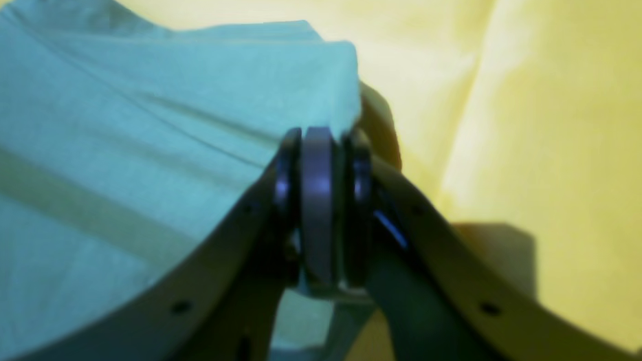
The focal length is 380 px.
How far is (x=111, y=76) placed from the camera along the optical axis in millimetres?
177

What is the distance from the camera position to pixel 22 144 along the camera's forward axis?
179 millimetres

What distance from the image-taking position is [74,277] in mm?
170

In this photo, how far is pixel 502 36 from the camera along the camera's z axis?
18.2 centimetres

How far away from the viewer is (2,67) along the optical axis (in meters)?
0.182

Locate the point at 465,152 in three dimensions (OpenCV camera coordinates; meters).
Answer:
(0.069, -0.013, 0.177)

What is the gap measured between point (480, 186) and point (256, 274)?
0.134 metres

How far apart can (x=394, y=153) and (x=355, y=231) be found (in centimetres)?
9.3

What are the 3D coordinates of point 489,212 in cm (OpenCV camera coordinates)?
(7.8, 1.5, 17.3)

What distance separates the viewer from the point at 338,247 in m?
0.097

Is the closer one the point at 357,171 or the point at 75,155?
the point at 357,171

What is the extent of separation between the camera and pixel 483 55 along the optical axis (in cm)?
18.1

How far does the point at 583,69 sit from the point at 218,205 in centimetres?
18.4

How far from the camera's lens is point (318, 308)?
0.158 metres

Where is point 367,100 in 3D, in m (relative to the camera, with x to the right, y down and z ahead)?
(0.023, -0.040, 0.184)

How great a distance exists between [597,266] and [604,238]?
13 mm

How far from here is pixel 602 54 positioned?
6.96 inches

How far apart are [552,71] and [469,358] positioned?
0.565 feet

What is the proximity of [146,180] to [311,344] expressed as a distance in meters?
0.101

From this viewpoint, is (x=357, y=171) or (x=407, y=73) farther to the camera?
(x=407, y=73)
